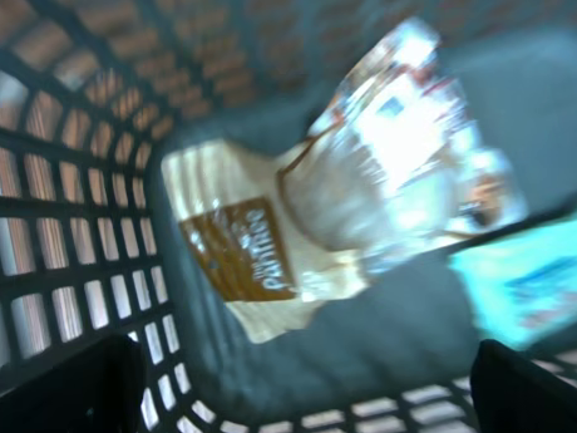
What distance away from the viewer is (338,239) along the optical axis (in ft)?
0.957

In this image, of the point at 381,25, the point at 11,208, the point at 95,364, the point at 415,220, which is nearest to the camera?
the point at 95,364

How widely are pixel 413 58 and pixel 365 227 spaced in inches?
4.51

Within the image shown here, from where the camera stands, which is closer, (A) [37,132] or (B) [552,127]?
(A) [37,132]

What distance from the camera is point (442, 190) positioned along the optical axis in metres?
0.271

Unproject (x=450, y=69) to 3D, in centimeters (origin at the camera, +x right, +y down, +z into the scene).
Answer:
(12.3, -11.1, 30.1)

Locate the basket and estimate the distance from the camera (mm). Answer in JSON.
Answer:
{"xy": [16, 240], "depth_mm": 183}

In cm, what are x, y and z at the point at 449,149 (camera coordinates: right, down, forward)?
(10.6, -4.4, 26.4)

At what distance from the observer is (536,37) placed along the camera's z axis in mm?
288

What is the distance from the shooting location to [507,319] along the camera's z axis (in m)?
0.272

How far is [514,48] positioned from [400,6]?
125mm

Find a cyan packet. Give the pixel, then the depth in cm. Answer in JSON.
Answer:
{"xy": [561, 270], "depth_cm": 26.9}

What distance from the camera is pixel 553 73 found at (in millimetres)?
295

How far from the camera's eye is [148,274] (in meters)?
0.281

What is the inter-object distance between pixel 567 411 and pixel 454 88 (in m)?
0.285

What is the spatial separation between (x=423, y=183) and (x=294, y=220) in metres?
0.095

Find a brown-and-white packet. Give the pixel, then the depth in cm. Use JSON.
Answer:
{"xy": [242, 256], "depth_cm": 30.7}

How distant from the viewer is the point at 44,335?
7.29 inches

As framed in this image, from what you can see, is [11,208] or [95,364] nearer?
[95,364]

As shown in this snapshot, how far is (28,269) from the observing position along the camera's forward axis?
0.185 meters
